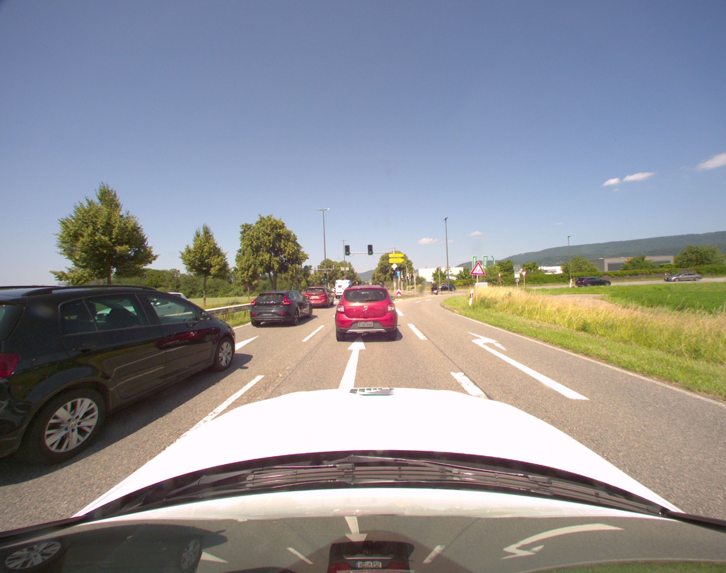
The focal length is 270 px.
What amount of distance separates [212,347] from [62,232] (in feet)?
83.8

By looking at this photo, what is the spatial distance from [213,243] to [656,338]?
38.3 meters

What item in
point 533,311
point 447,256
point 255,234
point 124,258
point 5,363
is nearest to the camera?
point 5,363

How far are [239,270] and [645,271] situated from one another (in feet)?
275

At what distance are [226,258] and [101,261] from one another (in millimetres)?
14292

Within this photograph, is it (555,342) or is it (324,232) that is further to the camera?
(324,232)

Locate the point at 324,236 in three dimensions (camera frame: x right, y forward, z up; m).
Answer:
(-6.04, 37.80, 6.67)

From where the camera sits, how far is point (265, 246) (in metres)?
53.9

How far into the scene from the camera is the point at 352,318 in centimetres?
717

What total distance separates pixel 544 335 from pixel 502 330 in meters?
1.45

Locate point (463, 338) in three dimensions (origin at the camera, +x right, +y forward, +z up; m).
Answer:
(2.59, 7.42, -1.46)

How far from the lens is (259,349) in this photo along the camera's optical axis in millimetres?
6706

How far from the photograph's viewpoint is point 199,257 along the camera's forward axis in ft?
107

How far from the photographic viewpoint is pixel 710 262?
2182 inches

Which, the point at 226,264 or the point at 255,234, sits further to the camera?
the point at 255,234

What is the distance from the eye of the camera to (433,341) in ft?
23.5

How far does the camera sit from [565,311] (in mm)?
10378

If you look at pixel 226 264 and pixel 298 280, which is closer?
pixel 226 264

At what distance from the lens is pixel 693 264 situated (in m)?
56.4

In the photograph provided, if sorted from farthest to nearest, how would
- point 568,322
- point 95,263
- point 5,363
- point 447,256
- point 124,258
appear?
1. point 447,256
2. point 124,258
3. point 95,263
4. point 568,322
5. point 5,363

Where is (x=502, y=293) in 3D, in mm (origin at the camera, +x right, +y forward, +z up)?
(8366, 16976, -502)

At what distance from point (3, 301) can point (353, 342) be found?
5.91 m

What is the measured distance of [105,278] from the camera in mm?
21528
